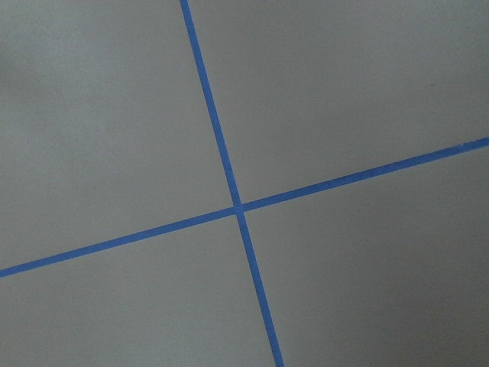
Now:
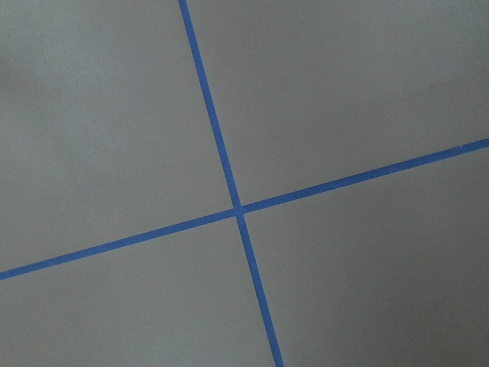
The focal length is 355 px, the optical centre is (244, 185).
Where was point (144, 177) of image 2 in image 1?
[144, 174]
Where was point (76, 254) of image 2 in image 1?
[76, 252]
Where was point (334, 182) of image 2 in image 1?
[334, 180]
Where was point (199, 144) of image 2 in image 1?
[200, 142]
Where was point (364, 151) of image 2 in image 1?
[365, 150]
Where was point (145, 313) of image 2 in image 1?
[145, 311]
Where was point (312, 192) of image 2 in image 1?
[312, 190]
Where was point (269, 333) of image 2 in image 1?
[269, 332]
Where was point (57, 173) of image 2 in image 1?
[57, 171]
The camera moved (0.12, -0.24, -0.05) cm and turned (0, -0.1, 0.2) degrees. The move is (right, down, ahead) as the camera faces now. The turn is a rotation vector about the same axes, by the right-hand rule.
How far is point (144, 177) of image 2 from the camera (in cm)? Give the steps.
Same point in image 1: (144, 174)
Lens distortion: small
Without the rotation = (144, 174) rotated by (0, 0.1, -0.2) degrees = (145, 174)
Disparity in y = 174 - 177 = -3 px, too small to triangulate
Depth ≈ 45.8 cm
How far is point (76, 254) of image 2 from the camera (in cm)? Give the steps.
Same point in image 1: (76, 252)
Lens distortion: small
Without the rotation = (76, 252) rotated by (0, 0.1, -0.2) degrees = (77, 253)
Disparity in x = 77 - 76 = 1 px, too small to triangulate
Depth ≈ 46.8 cm
